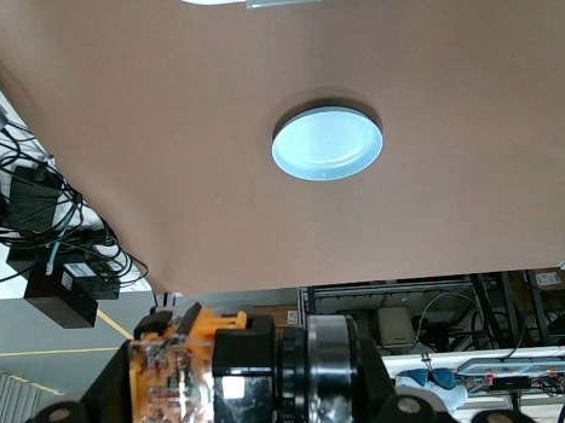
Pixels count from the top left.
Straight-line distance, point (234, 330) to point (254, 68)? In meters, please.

roughly 0.569 meters

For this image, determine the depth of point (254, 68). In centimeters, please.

65.5 centimeters.

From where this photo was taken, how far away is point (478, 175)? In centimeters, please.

The depth is 91.7 centimeters.

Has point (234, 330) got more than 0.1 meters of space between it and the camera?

Yes

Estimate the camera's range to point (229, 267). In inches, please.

48.7 inches.

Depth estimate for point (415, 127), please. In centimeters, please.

Its depth is about 78.3 centimeters.

